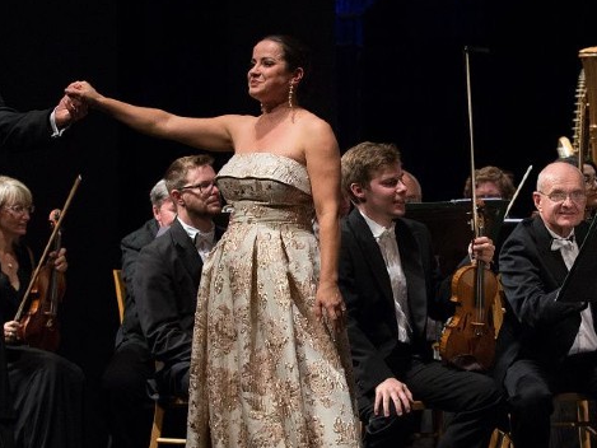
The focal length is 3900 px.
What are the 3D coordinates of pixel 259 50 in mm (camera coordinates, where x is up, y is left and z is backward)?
(457, 104, -10265)

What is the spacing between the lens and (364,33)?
78.3ft

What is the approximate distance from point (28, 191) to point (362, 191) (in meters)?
2.71

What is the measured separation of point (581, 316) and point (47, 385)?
265cm

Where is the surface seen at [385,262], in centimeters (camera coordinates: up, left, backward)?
(-11, -25, -1147)

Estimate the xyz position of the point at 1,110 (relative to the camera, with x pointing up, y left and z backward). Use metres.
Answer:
(0.32, 0.83, -10.88)

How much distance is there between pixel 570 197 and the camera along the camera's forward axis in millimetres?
12177

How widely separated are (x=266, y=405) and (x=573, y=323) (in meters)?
2.25

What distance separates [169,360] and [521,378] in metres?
1.82

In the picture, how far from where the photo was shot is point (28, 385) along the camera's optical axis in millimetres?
13999

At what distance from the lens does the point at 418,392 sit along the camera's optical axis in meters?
11.5

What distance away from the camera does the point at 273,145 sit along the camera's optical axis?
33.5 feet

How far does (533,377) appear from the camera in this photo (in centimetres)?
1180

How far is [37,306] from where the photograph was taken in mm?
14155

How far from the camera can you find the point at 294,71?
10348 millimetres

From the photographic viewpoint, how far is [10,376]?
46.5 feet
